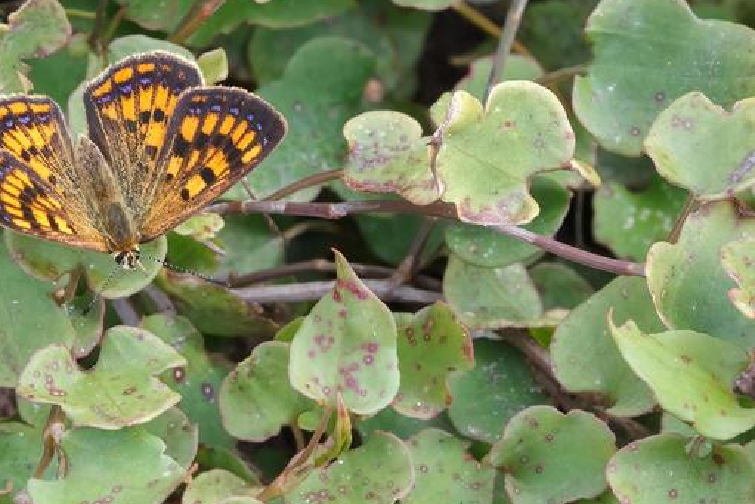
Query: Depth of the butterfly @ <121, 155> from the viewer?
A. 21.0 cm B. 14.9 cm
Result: A. 21.0 cm
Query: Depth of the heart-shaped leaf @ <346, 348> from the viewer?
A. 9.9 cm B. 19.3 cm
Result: B. 19.3 cm
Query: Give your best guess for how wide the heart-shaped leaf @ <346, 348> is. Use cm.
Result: 0.9 cm.
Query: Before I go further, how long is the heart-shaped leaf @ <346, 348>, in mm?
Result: 13 mm.
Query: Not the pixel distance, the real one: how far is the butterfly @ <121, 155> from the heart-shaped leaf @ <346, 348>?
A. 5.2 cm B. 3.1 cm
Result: B. 3.1 cm
